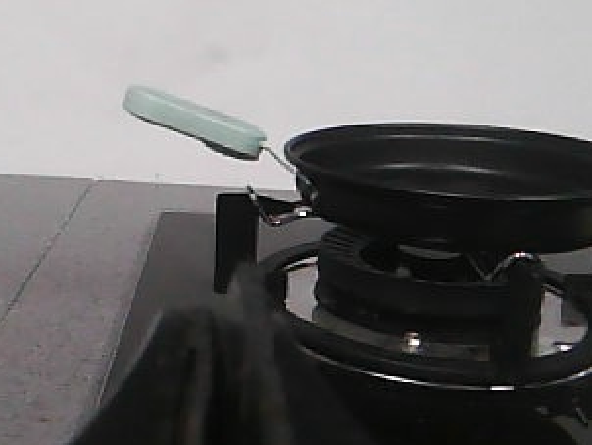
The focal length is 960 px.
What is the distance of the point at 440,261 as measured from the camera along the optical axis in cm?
43.9

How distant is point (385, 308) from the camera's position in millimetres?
441

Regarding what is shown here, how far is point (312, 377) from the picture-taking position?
97 mm

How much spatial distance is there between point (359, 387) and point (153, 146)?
1.252 feet

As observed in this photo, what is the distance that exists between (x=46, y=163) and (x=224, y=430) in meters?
0.66

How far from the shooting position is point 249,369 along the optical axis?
101 mm

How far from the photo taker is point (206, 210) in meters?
0.67

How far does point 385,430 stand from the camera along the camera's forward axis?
372mm

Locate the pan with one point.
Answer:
[463, 181]

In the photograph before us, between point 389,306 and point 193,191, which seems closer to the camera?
point 389,306

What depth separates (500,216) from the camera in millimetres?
382

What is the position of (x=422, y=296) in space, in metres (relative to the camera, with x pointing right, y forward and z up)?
(0.055, 0.433, -0.033)

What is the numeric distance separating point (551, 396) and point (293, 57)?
38.3 cm

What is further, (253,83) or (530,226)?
(253,83)

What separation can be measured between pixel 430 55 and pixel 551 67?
0.301ft

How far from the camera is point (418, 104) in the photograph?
0.74 m

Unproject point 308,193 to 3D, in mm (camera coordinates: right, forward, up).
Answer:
(6, 429, 13)

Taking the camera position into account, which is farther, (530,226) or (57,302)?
(57,302)
